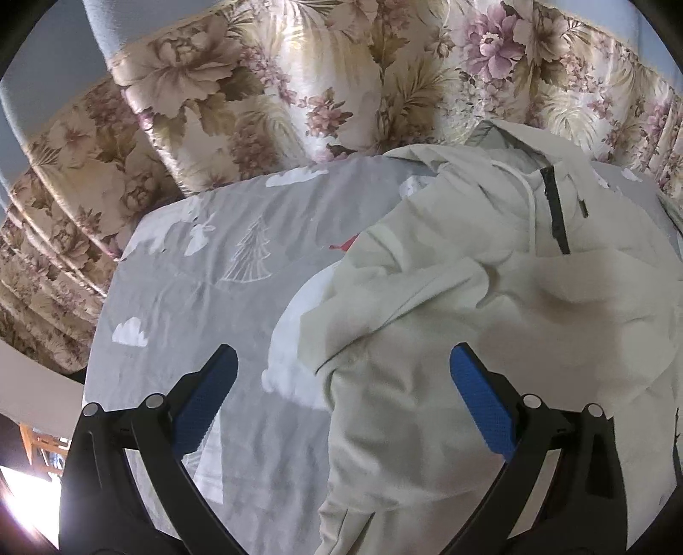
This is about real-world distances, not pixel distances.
point column 274, row 297 ↔ point column 420, row 216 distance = 14 centimetres.
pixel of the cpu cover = Not found.
closer to camera (point column 466, row 341 vs point column 383, row 167) = Point column 466, row 341.
grey bed sheet position in the image = column 191, row 299
pixel of the pale hooded jacket = column 470, row 299
